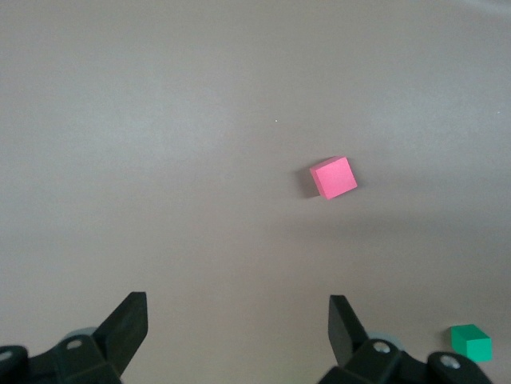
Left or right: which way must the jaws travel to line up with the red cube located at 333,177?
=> Going by the photo, right.
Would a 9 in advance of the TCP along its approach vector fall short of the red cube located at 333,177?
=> Yes.
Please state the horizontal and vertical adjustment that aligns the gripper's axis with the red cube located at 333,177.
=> Move the gripper 5.7 in right and 2.4 in up.
